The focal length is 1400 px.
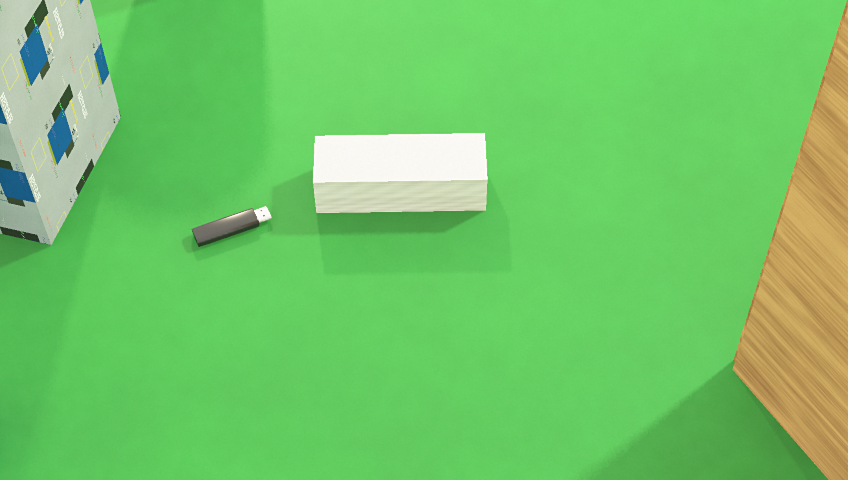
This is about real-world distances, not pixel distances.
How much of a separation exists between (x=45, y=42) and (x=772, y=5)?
41.3 cm

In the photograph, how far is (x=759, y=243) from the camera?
27.79 inches

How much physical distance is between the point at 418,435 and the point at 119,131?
247 mm

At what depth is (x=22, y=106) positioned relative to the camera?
64.5 centimetres

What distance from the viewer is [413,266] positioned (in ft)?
2.291

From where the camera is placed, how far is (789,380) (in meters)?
0.618

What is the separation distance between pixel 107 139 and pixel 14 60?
12.4 centimetres

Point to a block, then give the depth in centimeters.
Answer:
(400, 173), 70.3 centimeters

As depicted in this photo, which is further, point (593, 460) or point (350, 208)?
point (350, 208)

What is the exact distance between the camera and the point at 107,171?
0.737 meters

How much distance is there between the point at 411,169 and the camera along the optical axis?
27.74 inches

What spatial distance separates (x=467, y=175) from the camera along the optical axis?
2.303 feet

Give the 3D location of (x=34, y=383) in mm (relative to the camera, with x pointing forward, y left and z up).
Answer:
(658, 183, -68)

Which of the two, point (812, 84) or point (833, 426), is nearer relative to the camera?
point (833, 426)

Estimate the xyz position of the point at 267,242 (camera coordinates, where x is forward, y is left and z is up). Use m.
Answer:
(0.708, 0.079, -0.001)

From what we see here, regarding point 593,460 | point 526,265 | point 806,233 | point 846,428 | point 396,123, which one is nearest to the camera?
point 806,233

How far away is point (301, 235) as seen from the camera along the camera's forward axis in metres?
0.711

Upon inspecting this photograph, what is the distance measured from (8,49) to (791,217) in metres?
0.346
